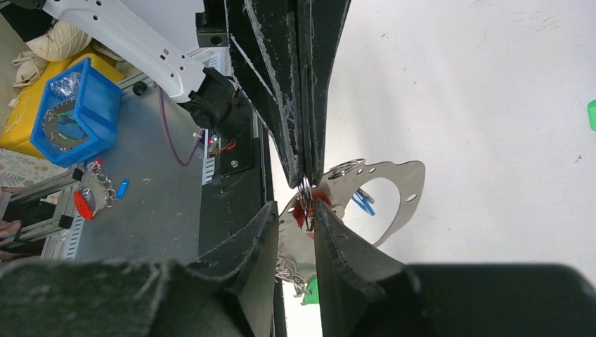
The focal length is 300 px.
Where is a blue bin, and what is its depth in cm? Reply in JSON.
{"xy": [95, 110], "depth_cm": 73.5}
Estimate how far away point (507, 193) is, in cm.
37.9
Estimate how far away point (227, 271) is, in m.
0.07
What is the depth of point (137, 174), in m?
0.68
